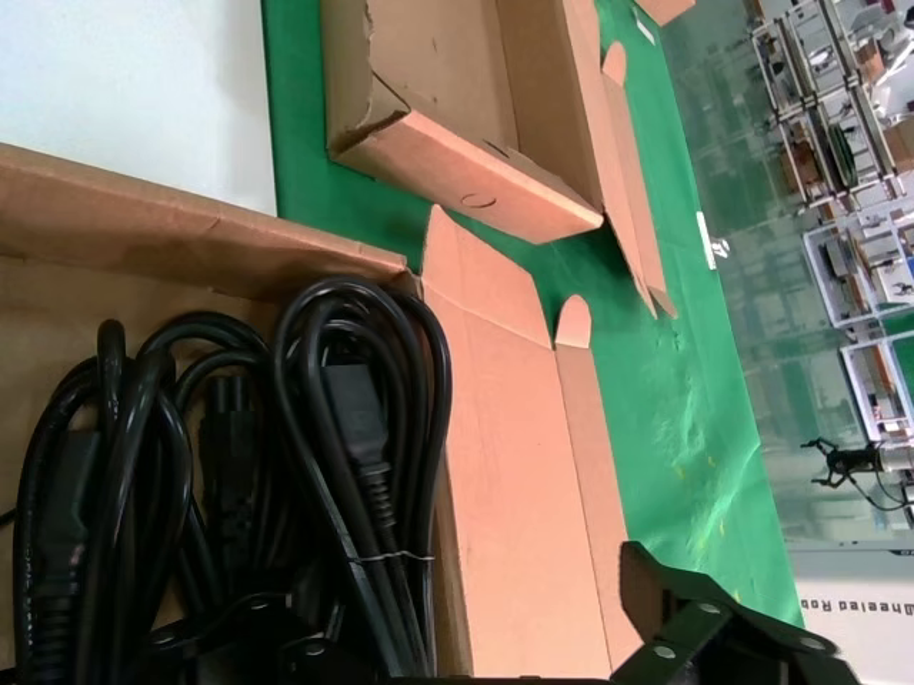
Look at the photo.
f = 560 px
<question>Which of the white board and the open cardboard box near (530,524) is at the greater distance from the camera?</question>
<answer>the open cardboard box</answer>
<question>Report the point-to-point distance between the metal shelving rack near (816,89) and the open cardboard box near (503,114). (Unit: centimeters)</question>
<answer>517.5 centimeters</answer>
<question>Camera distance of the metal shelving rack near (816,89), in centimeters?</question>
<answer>436.1 centimeters</answer>
